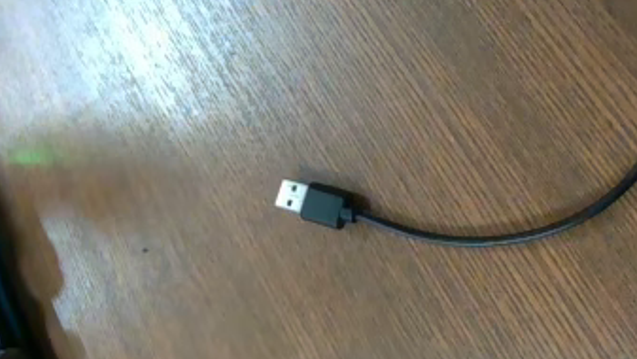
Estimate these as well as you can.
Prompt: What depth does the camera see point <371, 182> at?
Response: 23.3 cm

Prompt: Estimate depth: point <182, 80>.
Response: 28.5 cm

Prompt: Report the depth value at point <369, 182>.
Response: 23.4 cm

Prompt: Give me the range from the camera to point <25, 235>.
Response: 35.0 cm

